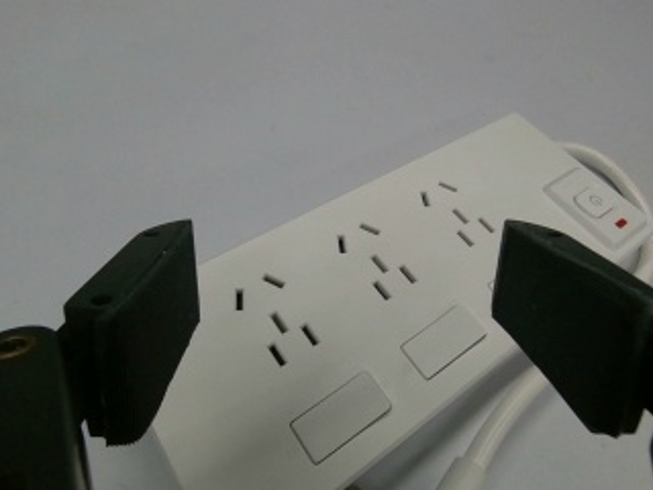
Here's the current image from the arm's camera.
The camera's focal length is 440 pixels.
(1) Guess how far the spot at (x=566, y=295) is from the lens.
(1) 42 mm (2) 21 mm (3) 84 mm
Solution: (3) 84 mm
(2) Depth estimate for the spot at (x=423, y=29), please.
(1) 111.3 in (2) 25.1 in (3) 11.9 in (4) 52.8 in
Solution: (3) 11.9 in
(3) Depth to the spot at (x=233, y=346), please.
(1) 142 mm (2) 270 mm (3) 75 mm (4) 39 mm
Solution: (1) 142 mm
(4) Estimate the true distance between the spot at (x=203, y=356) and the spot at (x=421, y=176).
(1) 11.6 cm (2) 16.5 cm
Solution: (1) 11.6 cm
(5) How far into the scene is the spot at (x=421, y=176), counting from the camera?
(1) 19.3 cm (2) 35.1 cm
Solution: (1) 19.3 cm
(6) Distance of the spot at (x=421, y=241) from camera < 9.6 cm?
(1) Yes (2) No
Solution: (2) No
